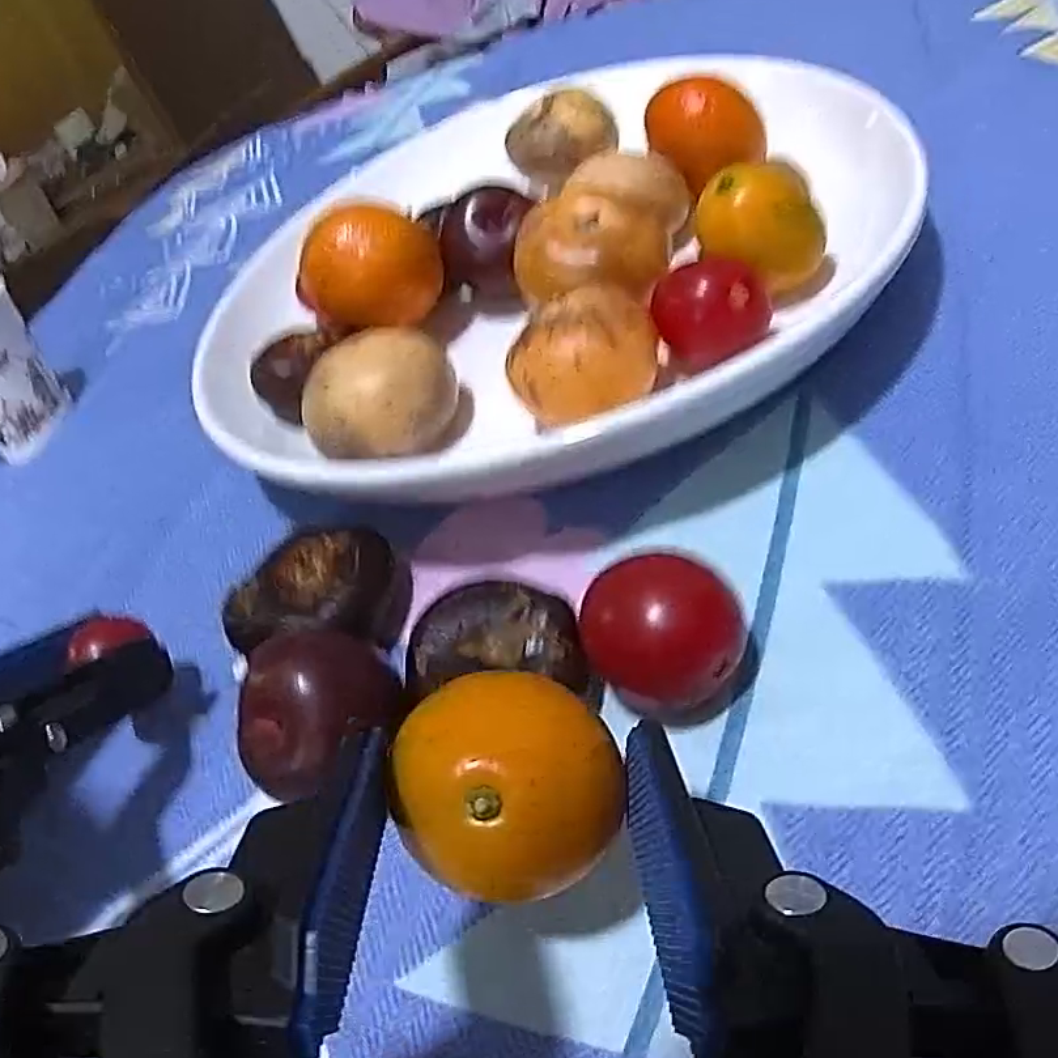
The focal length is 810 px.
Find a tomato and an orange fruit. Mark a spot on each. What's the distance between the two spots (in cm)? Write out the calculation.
Tomato: at (659, 617), depth ~ 14.5 cm
Orange fruit: at (506, 777), depth ~ 10.9 cm
Gap in the image plane ~ 3.4 cm
Depth gap = 14.5 - 10.9 = 3.6 cm
Total distance = sqrt(gap in the image plane**2 + depth gap**2) = sqrt(3.4**2 + 3.6**2) = 5.0 cm
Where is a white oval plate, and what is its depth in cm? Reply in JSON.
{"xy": [863, 157], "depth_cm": 22.3}
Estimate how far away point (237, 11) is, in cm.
115.4
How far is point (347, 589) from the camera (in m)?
0.190
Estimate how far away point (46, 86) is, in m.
1.296
